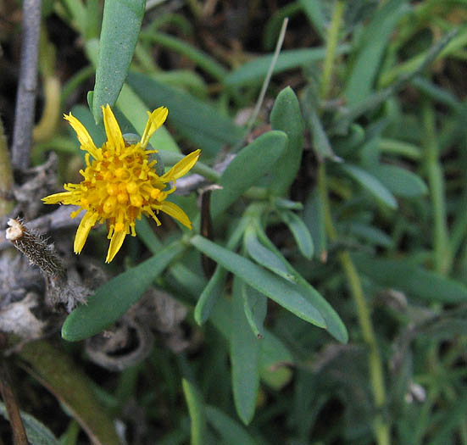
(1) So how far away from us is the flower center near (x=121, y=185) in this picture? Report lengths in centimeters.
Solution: Approximately 9.2 centimeters
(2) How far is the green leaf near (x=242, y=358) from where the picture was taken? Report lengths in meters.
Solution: Approximately 0.106 meters
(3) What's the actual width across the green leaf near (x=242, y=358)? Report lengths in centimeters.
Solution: Approximately 0.4 centimeters
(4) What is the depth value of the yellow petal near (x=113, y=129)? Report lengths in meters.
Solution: Approximately 0.092 meters
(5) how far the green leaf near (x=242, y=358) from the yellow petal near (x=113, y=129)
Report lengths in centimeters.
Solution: Approximately 3.6 centimeters
